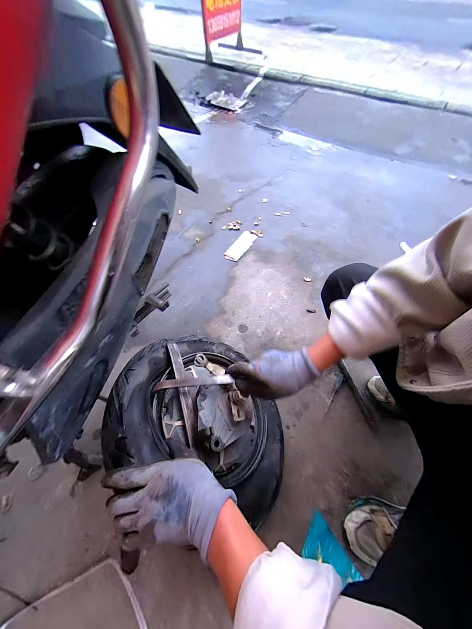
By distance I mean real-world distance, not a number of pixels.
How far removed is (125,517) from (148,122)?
436mm

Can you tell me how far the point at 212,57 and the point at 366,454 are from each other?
2684 millimetres

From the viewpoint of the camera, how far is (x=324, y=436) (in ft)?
1.798

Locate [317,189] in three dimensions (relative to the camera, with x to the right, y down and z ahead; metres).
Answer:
(0.425, -0.657, 1.117)

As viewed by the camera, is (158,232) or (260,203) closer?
(158,232)

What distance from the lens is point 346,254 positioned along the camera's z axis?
88.9cm

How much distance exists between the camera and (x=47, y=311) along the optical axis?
253mm

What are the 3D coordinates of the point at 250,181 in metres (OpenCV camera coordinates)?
(0.080, -0.724, 1.160)

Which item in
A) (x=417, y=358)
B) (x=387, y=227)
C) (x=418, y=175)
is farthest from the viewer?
(x=418, y=175)

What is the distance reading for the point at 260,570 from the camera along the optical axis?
0.690 feet

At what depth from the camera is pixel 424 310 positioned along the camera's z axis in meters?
0.283

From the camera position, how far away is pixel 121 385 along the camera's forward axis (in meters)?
0.359

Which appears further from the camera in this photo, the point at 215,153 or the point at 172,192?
the point at 215,153

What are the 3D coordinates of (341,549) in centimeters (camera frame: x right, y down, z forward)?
(21.4, 47.7, 43.3)

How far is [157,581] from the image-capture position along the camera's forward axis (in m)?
0.400

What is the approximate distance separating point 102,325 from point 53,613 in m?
0.538

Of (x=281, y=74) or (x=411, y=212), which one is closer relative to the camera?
(x=411, y=212)

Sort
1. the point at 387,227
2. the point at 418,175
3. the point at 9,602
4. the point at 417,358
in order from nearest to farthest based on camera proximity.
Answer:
the point at 417,358 → the point at 9,602 → the point at 387,227 → the point at 418,175

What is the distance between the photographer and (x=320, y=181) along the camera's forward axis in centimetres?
114.1

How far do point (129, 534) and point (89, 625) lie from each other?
0.336 metres

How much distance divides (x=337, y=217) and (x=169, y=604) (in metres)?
1.313

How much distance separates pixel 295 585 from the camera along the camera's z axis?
197mm

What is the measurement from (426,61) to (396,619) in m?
2.365
